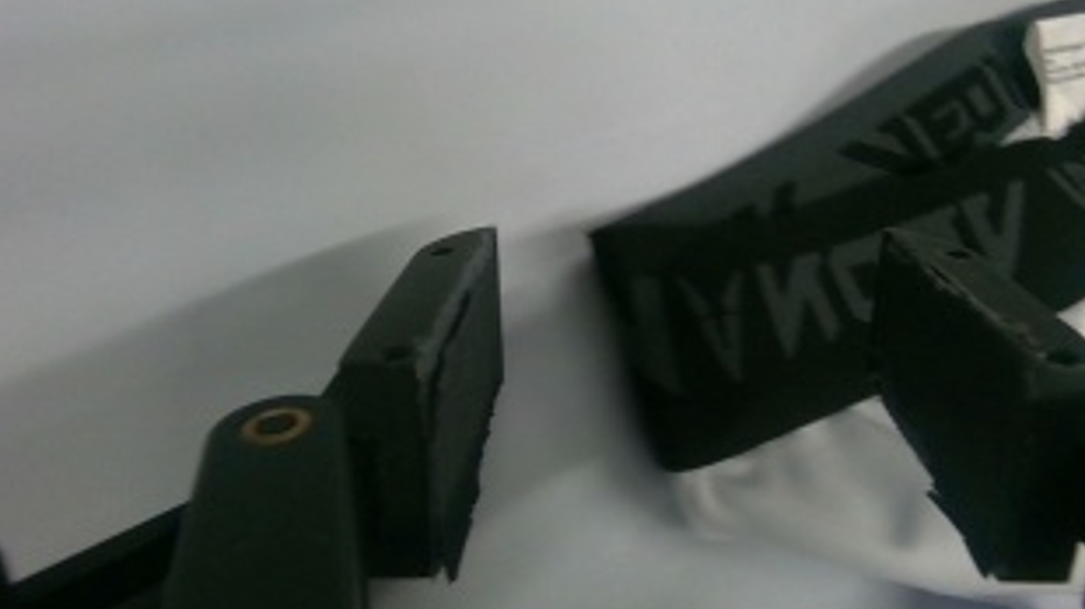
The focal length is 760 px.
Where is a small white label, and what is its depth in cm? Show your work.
Position in the image: (1069, 68)
Edge pixels: (1067, 15), (1067, 131)
Apparent span = 131 - 15 = 116 px
True span ~ 3.0 cm
Depth = focal length * true span / apparent span = 760 * 3.0 / 116 = 19.7 cm
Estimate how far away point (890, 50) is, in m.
0.186
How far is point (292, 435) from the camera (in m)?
0.062
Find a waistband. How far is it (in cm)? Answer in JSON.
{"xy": [862, 222], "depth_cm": 13.9}
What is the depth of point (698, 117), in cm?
15.0
